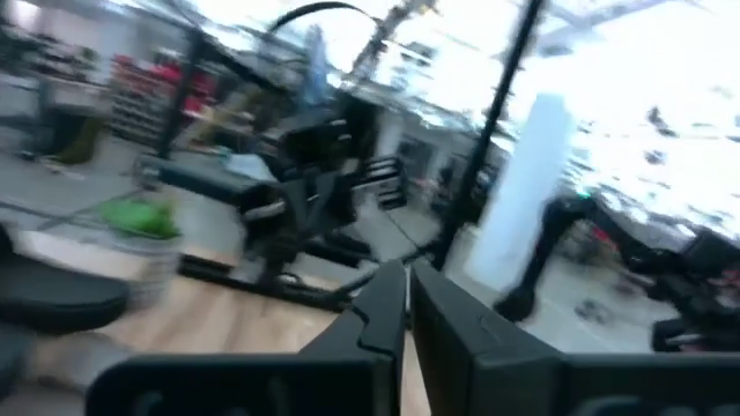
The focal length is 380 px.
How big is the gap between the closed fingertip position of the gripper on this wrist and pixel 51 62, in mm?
4459

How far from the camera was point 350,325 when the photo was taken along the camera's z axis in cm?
6.8

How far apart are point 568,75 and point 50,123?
15.439ft

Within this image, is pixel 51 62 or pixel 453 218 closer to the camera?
pixel 453 218

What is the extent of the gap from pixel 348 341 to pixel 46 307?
424 mm

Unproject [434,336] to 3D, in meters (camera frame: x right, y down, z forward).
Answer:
(0.013, 0.026, 0.078)

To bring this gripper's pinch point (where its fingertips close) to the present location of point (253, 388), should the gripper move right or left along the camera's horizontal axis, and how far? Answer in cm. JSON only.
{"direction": "left", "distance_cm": 2.1}

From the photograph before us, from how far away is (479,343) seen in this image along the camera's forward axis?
2.39 inches

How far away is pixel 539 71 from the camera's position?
3.596 metres

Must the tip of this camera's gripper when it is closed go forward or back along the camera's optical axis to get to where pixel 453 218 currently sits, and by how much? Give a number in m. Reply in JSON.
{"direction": "forward", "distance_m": 0.801}

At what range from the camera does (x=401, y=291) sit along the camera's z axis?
8.3 centimetres

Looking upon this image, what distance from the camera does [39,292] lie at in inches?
14.29

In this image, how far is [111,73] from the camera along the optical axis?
3458 mm

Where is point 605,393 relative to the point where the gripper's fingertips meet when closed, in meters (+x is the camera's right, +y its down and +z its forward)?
(0.012, -0.002, -0.074)

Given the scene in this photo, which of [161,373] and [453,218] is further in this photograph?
[453,218]

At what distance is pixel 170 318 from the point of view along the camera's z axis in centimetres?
58.0

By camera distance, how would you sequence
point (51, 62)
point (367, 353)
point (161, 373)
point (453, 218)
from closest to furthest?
point (161, 373) < point (367, 353) < point (453, 218) < point (51, 62)

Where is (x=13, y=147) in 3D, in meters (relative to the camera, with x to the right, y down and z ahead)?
(-3.065, -0.548, 3.158)

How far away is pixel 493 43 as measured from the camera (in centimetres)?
389.3

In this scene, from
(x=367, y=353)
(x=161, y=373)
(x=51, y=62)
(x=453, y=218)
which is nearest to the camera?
(x=161, y=373)

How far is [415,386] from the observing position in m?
0.587

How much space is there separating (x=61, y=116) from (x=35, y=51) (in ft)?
1.915

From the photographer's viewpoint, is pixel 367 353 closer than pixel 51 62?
Yes

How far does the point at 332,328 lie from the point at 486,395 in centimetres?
2.7

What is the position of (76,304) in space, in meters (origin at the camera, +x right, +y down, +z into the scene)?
(-0.290, 0.091, 0.363)

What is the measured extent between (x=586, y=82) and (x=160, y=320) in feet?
13.161

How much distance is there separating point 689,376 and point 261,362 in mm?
40
